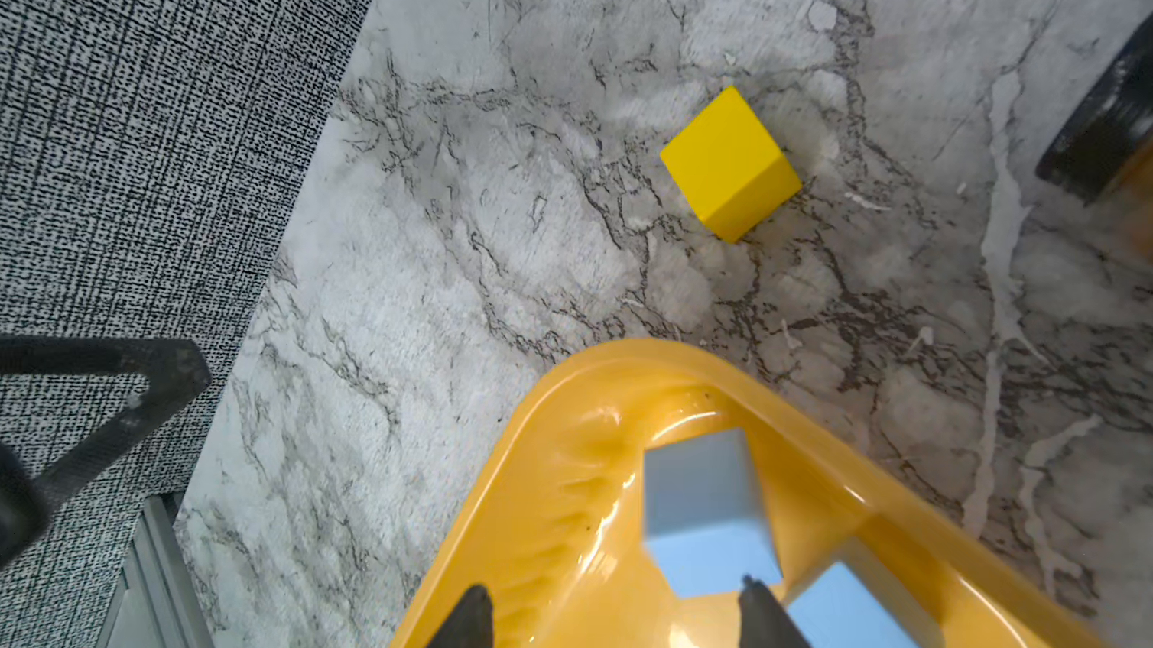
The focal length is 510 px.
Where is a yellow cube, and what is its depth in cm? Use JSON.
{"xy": [729, 166], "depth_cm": 16.2}
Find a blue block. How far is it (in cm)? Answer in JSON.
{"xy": [708, 539], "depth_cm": 12.9}
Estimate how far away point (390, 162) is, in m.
0.313
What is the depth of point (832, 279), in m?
0.172
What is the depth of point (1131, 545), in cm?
12.7
